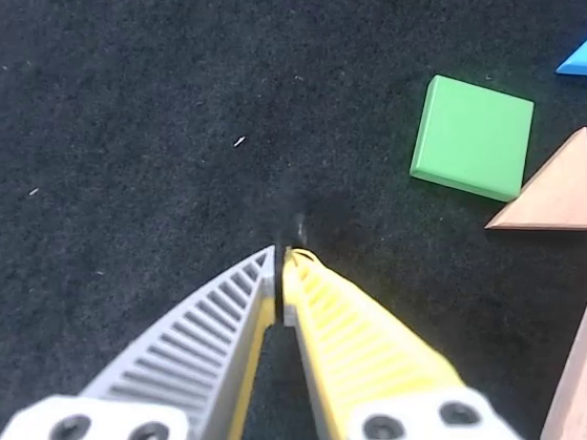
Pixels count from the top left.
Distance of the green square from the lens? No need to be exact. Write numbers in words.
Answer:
Sixteen centimetres
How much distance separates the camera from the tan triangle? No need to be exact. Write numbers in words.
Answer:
Fifteen centimetres
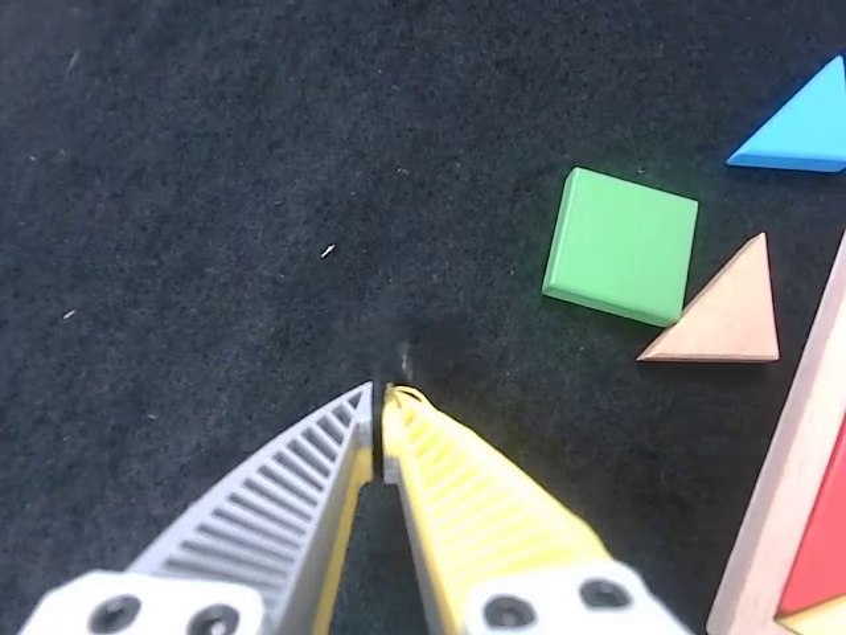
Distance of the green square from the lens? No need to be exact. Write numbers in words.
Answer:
Sixteen centimetres
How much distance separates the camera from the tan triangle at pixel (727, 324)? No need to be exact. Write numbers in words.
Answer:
Fifteen centimetres
